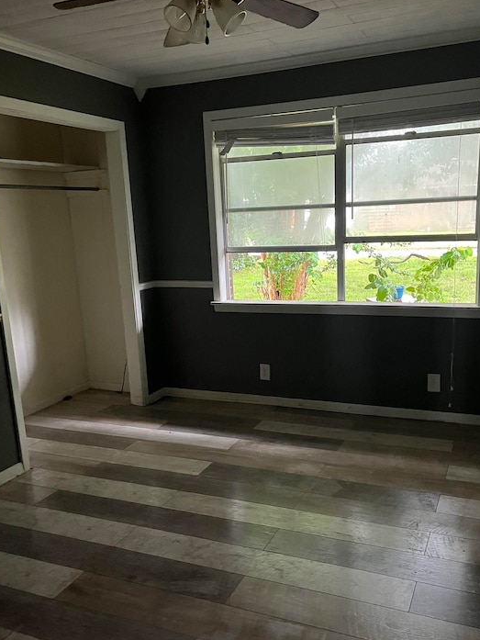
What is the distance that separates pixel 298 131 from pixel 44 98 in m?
1.72

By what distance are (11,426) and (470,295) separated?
3110 millimetres

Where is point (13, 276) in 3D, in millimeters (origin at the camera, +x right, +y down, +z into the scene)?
(-1817, -343, 4522)

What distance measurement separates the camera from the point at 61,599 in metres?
2.26

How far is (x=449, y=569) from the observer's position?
227cm

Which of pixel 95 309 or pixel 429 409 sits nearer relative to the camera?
pixel 429 409

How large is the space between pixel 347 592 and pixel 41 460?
2286mm

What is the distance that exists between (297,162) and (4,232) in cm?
234

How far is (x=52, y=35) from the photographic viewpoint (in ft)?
10.6

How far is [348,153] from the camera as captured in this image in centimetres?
394

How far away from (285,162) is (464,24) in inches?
55.8

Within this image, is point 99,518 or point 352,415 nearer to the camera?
point 99,518

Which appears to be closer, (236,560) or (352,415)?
(236,560)

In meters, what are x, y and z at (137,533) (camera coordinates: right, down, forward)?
(-0.51, 1.05, 2.70)

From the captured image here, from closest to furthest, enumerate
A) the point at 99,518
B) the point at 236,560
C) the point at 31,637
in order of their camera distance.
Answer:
the point at 31,637 < the point at 236,560 < the point at 99,518

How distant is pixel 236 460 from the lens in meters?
3.46

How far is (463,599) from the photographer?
2.10m

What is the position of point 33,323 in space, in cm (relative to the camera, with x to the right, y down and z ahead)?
(-174, 3, 472)

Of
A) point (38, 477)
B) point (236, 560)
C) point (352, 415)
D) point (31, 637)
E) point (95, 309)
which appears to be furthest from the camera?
point (95, 309)

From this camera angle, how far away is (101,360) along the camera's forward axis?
5.20 metres

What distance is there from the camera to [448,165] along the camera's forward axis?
370 cm

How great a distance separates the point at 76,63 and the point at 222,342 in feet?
7.36

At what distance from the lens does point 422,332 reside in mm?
3876
